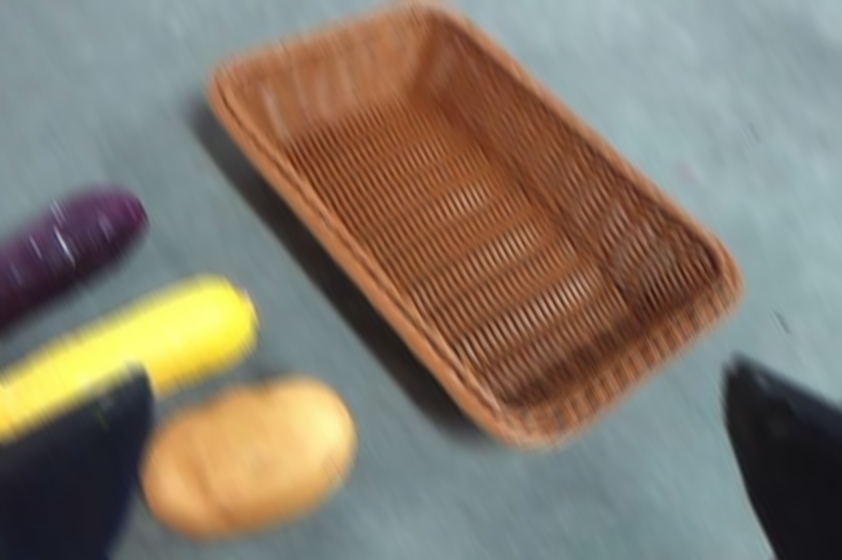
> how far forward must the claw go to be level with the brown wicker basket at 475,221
396 mm
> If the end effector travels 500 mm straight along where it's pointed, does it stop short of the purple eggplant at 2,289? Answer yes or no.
no
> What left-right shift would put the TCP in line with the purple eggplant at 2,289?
left by 216 mm
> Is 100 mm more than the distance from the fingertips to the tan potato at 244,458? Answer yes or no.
no
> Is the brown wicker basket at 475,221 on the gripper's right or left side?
right
